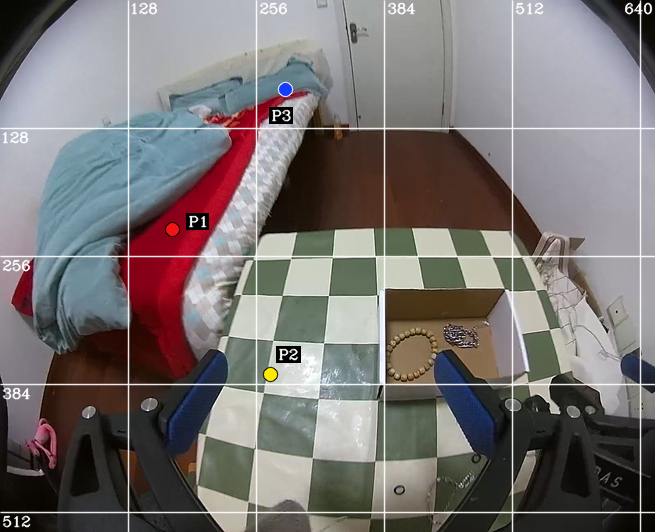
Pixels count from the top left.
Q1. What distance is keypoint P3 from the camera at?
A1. The range from the camera to keypoint P3 is 54.2 inches.

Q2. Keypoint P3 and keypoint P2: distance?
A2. The 3D distance between keypoint P3 and keypoint P2 comes to 71.3 inches.

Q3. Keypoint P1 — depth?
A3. The picture puts keypoint P1 at a depth of 18.9 inches.

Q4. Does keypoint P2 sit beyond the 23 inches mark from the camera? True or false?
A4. False

